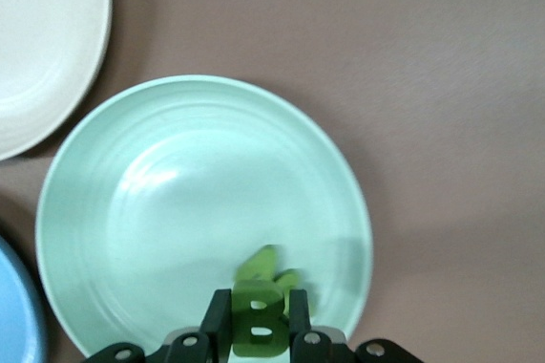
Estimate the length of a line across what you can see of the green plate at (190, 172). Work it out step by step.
Real span ≈ 19.2 cm
Opposite edges: (36, 225), (362, 197)
Span in pixels = √((362 − 36)² + (225 − 197)²) = 327 px
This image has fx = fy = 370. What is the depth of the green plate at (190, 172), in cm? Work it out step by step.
Distance = focal length × real span / span in pixels = 370 × 19.2 / 327 = 21.7 cm
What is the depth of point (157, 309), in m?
0.24
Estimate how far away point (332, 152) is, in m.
0.20
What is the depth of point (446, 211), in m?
0.22
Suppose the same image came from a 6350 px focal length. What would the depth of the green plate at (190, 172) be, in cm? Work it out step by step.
Distance = focal length × real span / span in pixels = 6350 × 19.2 / 327 = 372.8 cm
